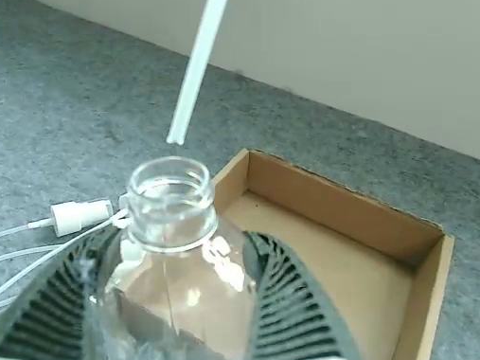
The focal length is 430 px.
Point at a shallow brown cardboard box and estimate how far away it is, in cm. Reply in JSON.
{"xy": [337, 249], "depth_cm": 31.6}
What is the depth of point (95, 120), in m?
0.426
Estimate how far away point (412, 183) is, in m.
0.384
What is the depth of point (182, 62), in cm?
54.0
